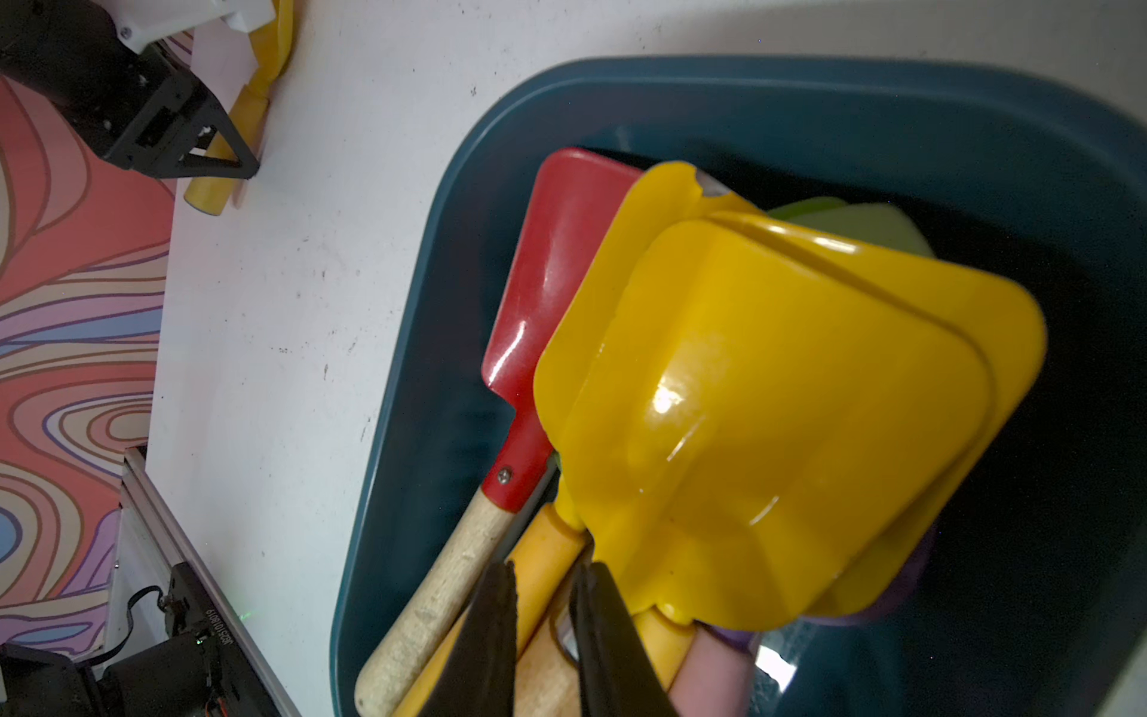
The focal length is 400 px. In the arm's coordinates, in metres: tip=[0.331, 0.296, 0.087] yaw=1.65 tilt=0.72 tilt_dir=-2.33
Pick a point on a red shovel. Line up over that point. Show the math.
Red shovel: at (545, 279)
Going straight down, the gripper lands at: (604, 546)
Offset right in the picture ≈ -0.025 m
Offset up in the picture ≈ 0.077 m
Picture right, in the arm's axes = (cos(yaw), sin(yaw)) = (cos(1.65), sin(1.65)) = (-0.079, 0.997)
Picture up, in the arm's axes = (-sin(yaw), cos(yaw)) = (-0.997, -0.079)
Move = offset right · picture right + offset up · picture up = -0.025 · (-0.079, 0.997) + 0.077 · (-0.997, -0.079) = (-0.075, -0.031) m
New position = tip + move = (0.331, 0.296) + (-0.075, -0.031) = (0.256, 0.265) m
Length of the move = √((-0.075)² + (-0.031)²) = 0.081 m
Lined up to begin with (within 0.02 m)? 0.081 ≥ 0.02, so no
